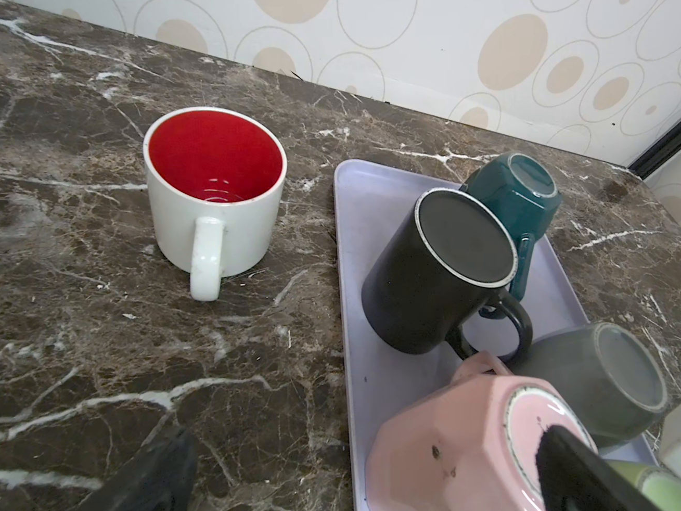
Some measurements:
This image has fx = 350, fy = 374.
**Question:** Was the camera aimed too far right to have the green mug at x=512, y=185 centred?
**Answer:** no

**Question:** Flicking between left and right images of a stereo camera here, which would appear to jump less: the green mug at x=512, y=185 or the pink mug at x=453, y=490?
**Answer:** the green mug

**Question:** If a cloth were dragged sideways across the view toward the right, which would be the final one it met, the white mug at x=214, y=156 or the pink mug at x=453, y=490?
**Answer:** the pink mug

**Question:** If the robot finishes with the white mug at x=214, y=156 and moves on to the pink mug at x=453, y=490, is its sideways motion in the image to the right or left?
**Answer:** right

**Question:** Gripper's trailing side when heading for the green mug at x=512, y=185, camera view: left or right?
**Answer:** left

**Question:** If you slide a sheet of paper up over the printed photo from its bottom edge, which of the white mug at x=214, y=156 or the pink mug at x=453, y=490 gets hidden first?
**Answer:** the pink mug

